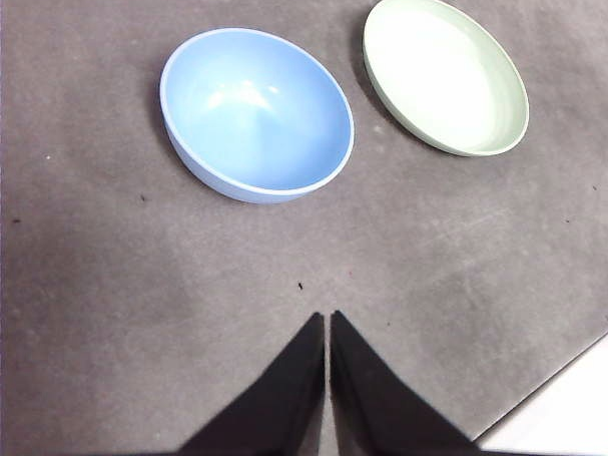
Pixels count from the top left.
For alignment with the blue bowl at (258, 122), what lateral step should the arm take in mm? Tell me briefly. 56 mm left.
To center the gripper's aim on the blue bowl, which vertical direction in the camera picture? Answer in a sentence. Nudge it up.
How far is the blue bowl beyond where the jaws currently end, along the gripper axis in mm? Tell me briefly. 261 mm ahead.
